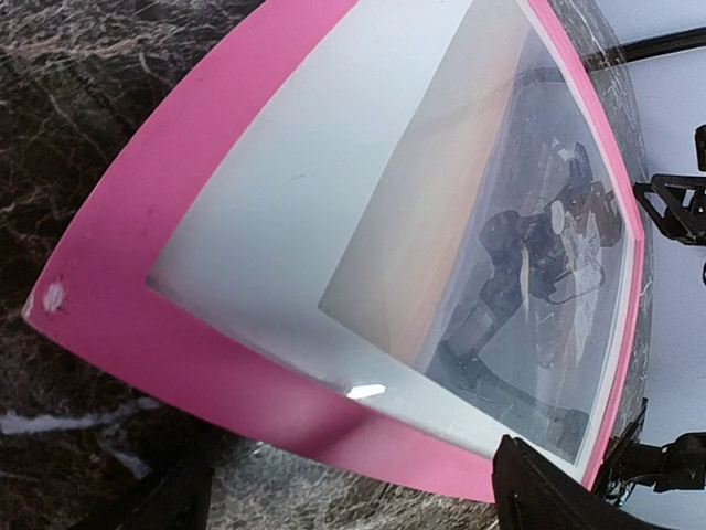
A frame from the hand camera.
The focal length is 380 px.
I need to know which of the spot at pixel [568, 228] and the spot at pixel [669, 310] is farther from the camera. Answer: spot at pixel [669, 310]
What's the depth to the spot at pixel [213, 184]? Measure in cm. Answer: 9.6
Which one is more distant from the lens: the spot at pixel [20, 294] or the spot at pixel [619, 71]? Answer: spot at pixel [619, 71]
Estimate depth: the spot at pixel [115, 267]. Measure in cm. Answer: 7.2
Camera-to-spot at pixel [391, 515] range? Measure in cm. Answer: 14.0
